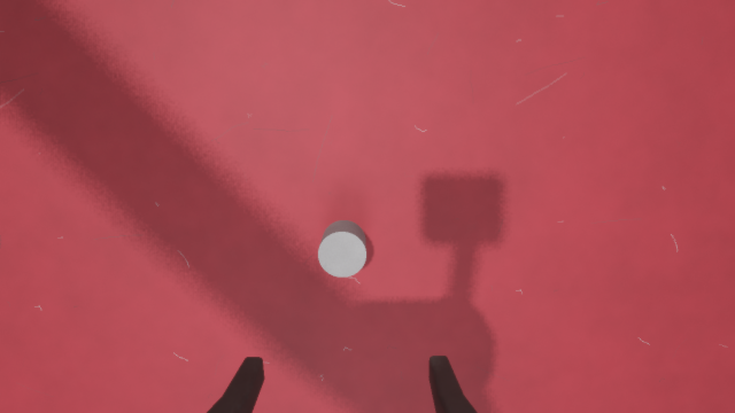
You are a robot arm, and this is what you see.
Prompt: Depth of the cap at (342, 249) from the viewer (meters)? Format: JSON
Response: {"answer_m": 0.24}

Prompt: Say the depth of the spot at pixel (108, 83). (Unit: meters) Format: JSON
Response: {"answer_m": 0.24}

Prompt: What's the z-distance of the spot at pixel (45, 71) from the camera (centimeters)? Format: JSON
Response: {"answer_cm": 24}

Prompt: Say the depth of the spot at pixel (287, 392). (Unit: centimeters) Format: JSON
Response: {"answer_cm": 29}

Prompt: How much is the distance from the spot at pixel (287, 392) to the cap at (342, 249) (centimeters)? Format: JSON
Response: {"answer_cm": 13}

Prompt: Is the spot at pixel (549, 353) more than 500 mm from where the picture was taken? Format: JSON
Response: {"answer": false}

